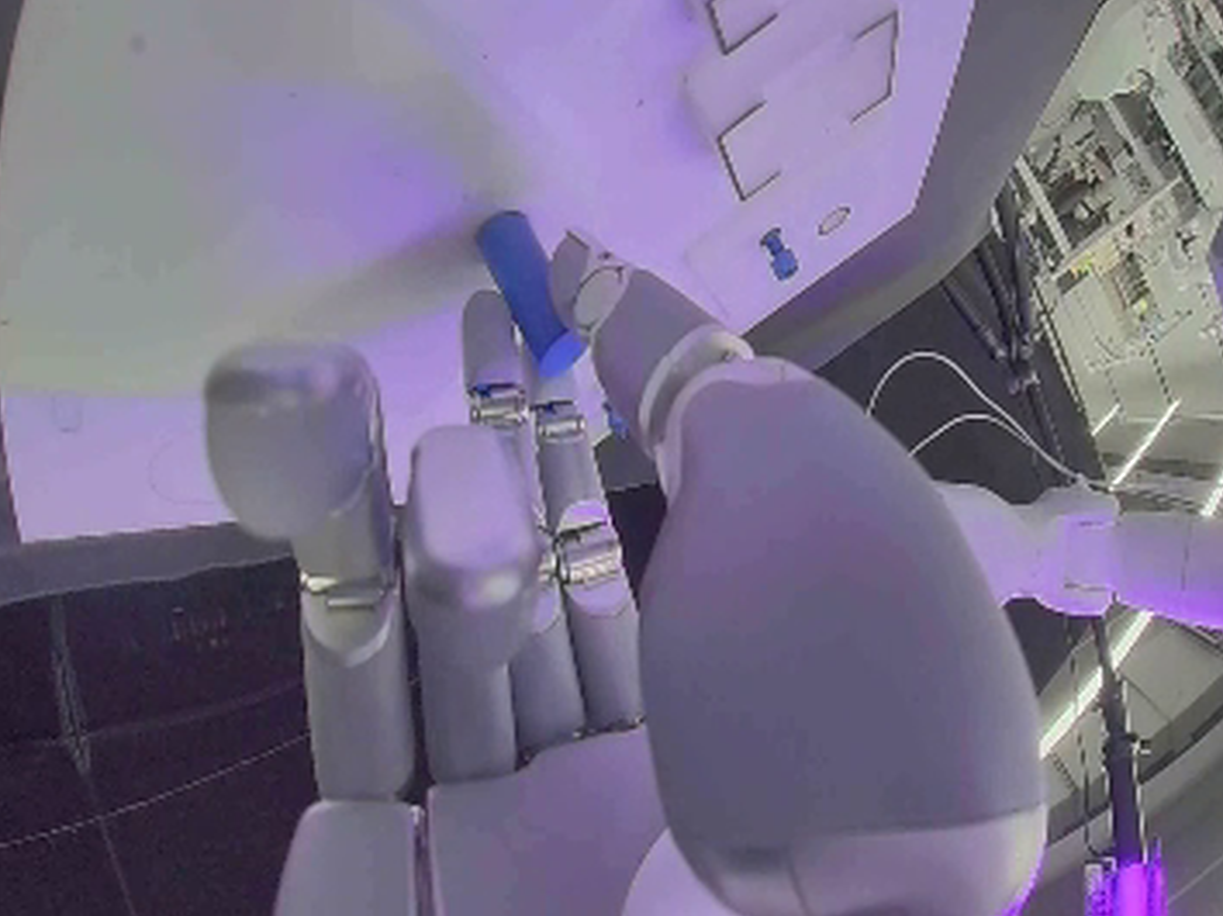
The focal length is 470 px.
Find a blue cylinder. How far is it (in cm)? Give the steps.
Pixel: (519, 264)
Edges: (494, 216), (568, 368)
Apparent size = √((568 - 494)² + (368 - 216)²) = 169 px
Physical size ≈ 4.3 cm
Depth = focal length · physical size / apparent size = 470 · 4.3 / 169 = 12.0 cm
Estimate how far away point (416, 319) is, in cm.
15.2
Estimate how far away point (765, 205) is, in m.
0.203
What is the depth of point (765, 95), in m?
0.121
